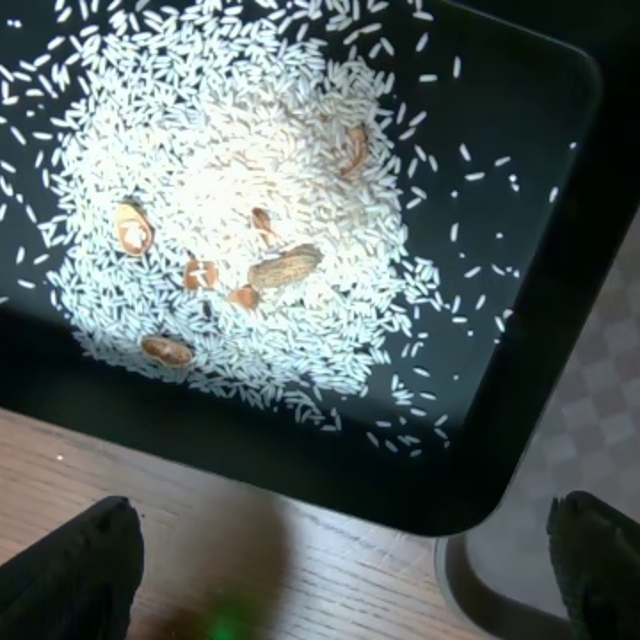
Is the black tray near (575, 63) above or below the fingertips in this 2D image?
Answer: In the 2D image, the black tray near (575, 63) is above the fingertips.
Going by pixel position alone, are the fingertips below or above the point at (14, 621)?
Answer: In the photo, the fingertips are above the point at (14, 621).
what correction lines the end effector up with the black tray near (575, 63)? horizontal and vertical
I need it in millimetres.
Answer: You'd go 82mm right and 65mm up.
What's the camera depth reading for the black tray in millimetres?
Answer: Close to 198mm.
